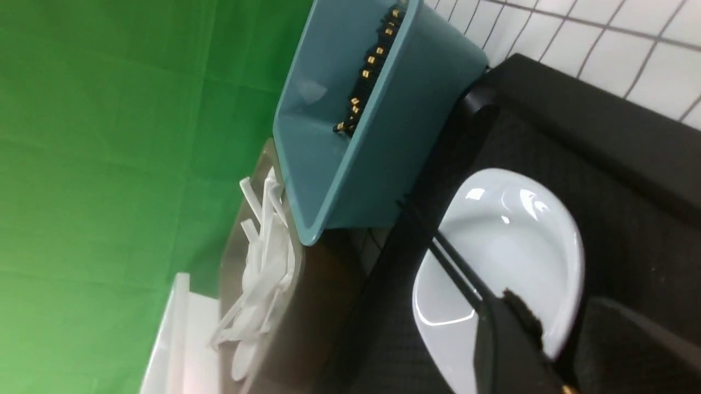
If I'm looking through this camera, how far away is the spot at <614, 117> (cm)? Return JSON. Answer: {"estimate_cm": 22}
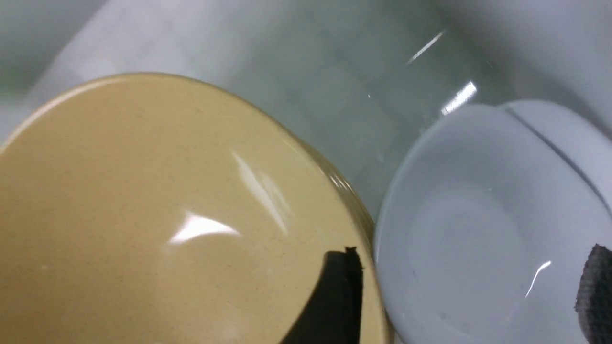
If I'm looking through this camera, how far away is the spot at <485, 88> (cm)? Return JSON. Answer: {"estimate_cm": 29}
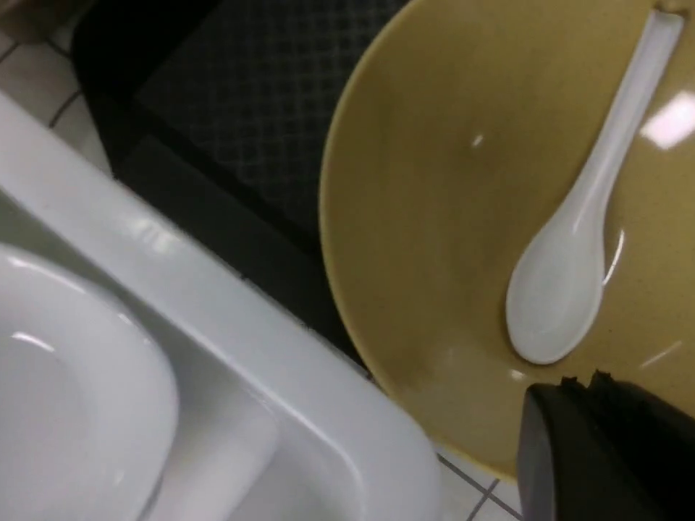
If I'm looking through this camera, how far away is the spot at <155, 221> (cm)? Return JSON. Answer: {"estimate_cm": 18}
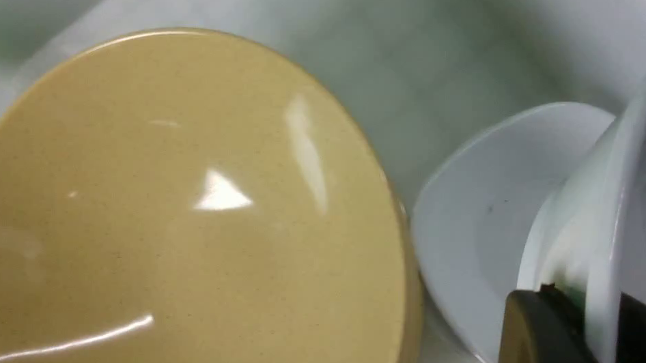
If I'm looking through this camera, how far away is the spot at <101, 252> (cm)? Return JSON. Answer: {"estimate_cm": 34}
